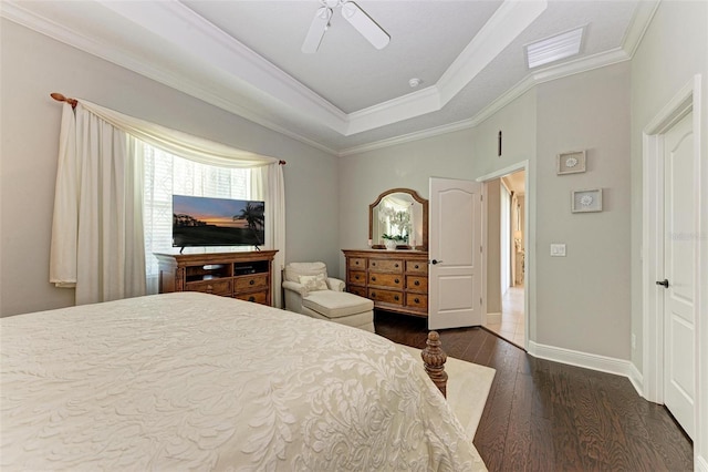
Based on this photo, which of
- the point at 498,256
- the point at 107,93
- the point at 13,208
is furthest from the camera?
the point at 498,256

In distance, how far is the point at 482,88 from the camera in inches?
121

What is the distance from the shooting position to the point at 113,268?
8.01 ft

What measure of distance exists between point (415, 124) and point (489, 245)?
2.03 metres

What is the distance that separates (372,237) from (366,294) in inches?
38.5

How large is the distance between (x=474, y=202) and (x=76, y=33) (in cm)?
435

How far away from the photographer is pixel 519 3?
7.23 ft

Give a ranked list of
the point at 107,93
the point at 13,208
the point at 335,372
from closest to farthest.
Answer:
the point at 335,372, the point at 13,208, the point at 107,93

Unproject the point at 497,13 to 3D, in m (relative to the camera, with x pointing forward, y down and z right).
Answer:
(2.35, -1.84, 1.19)

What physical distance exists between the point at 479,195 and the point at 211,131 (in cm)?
349

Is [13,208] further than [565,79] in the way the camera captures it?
No

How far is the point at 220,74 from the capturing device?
2.75 meters

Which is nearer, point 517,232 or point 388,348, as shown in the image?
point 388,348

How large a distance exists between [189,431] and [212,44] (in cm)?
308

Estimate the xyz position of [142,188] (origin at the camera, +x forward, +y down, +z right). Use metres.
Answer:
(2.68, -0.44, -2.00)

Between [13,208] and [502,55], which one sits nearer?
[13,208]

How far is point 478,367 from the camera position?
8.69 feet

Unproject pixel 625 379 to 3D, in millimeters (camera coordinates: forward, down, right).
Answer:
(2391, 1210, 2295)

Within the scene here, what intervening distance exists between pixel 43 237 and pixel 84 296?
0.53m

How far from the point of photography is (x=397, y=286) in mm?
4020

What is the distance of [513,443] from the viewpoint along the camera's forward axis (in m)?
1.66

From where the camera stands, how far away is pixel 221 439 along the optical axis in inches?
23.3

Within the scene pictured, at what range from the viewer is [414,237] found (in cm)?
436
